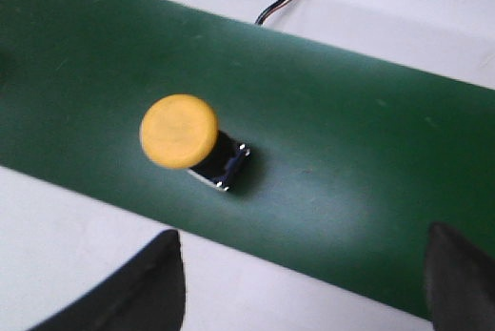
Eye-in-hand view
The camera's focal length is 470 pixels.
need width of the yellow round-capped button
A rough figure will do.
36 mm
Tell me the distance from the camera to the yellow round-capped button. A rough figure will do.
218 mm
